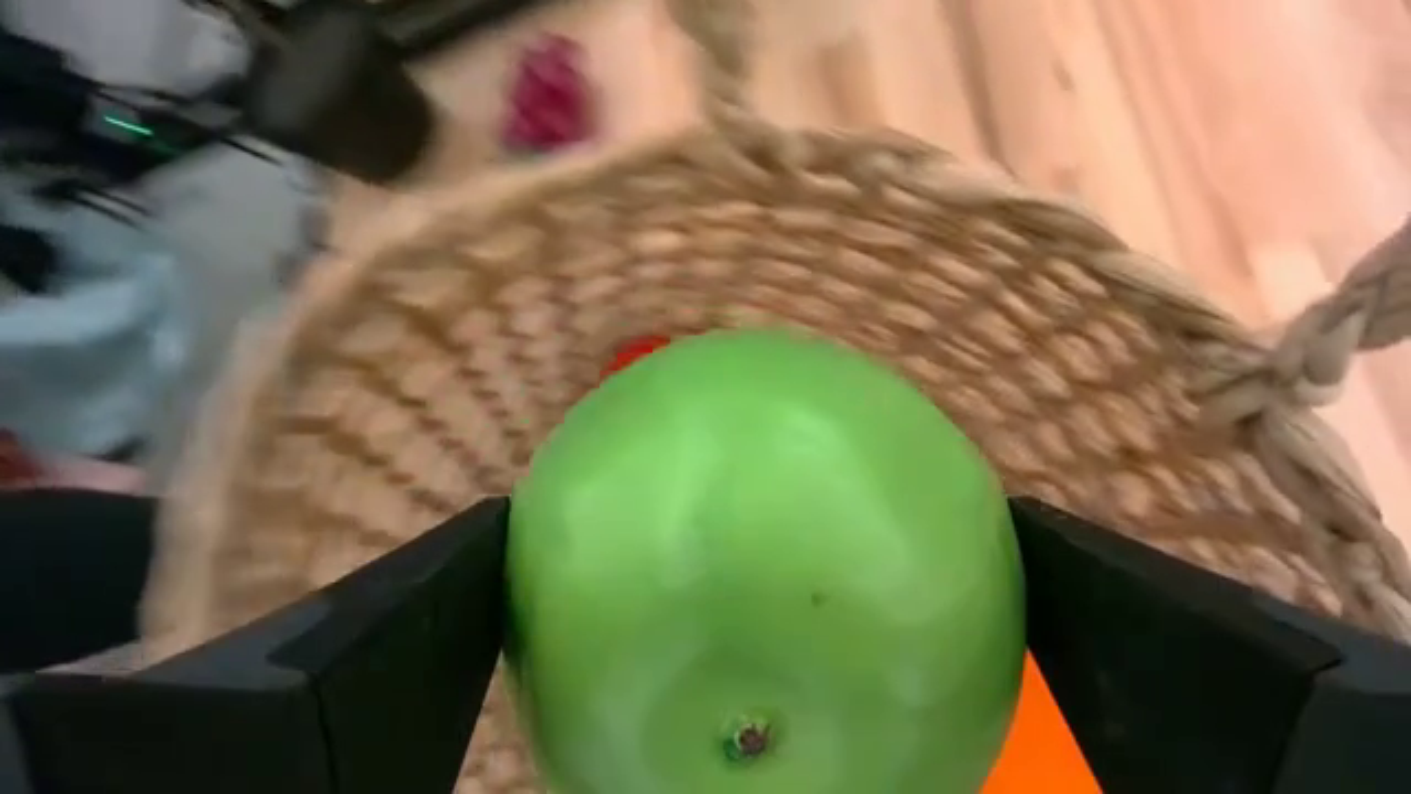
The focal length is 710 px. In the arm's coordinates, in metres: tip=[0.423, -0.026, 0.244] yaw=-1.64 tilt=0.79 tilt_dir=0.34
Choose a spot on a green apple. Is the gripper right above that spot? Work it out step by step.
Green apple: at (761, 550)
Where the gripper would land: (767, 521)
Error right in the image ≈ 0.009 m
Error up in the image ≈ -0.008 m
Image right, in the arm's axes = (cos(yaw), sin(yaw)) = (cos(-1.64), sin(-1.64)) = (-0.069, -0.998)
Image up, in the arm's axes = (-sin(yaw), cos(yaw)) = (0.998, -0.069)
Move = error right * image right + error up * image up = 0.009 * (-0.069, -0.998) + (-0.008) * (0.998, -0.069) = (-0.009, -0.008) m
Goal = tip + move = (0.423, -0.026) + (-0.009, -0.008) = (0.414, -0.034) m
Length of the move = sqrt((-0.009)^2 + (-0.008)^2) = 0.012 m
Lined up (within 0.02 m)? 0.012 < 0.02, so yes
